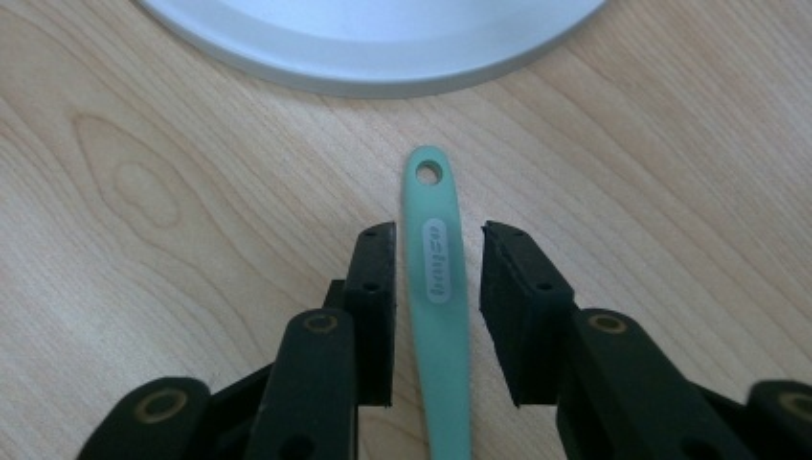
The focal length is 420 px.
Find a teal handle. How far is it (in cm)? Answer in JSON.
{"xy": [435, 255], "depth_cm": 12.3}
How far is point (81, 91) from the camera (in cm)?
12.7
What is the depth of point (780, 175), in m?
0.14
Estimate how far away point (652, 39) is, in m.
0.14
